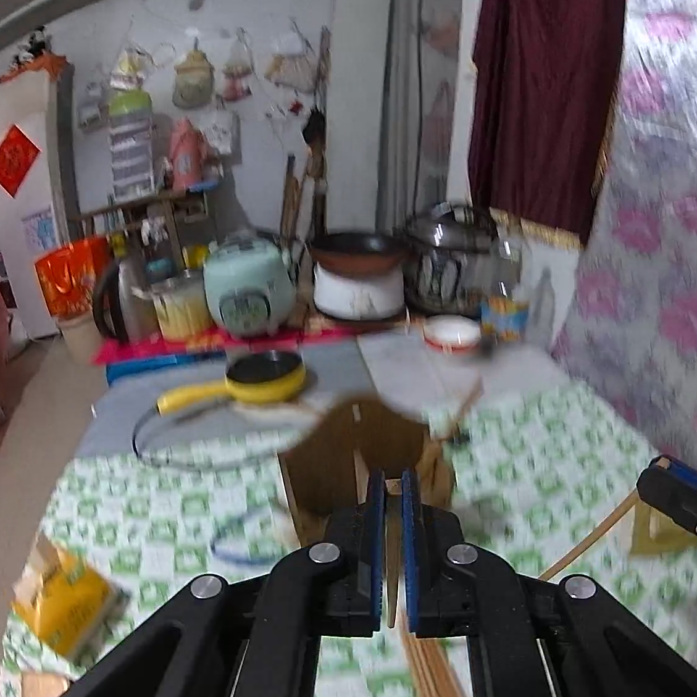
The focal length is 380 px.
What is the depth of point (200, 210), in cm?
168.6
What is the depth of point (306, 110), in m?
1.781
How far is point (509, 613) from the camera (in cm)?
6.1
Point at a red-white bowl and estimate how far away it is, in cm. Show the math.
Pixel: (447, 333)
Edges: (423, 334), (481, 334)
Size in pixels = 481 − 423 = 58 px
True size ≈ 12.3 cm
Distance from the camera = focal length × true size ÷ size in pixels = 380 × 12.3 ÷ 58 = 80.6 cm
